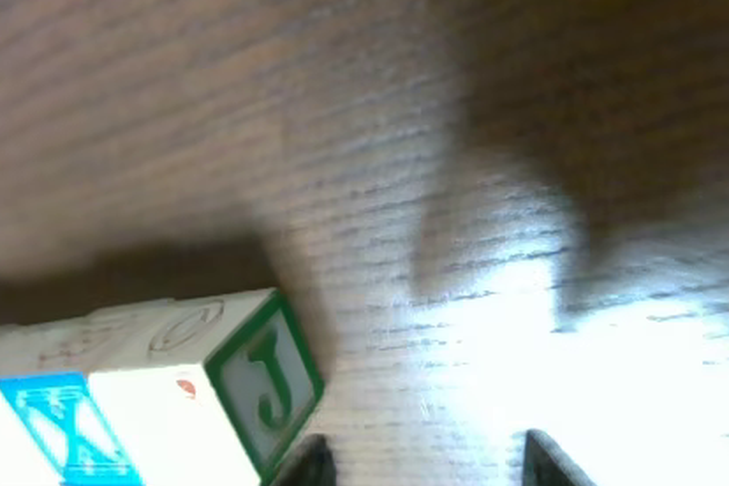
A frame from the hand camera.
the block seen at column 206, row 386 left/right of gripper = left
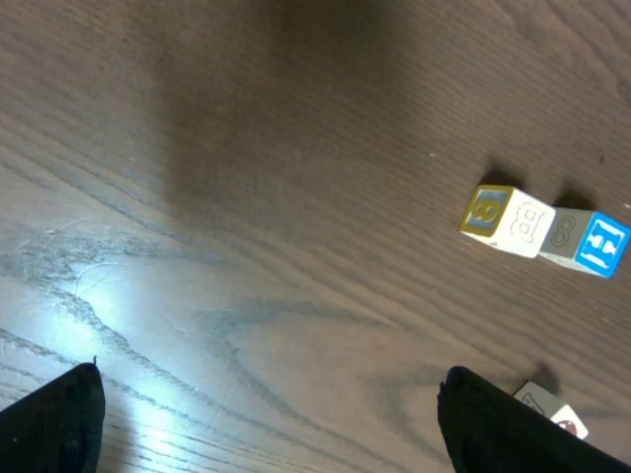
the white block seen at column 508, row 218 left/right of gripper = right
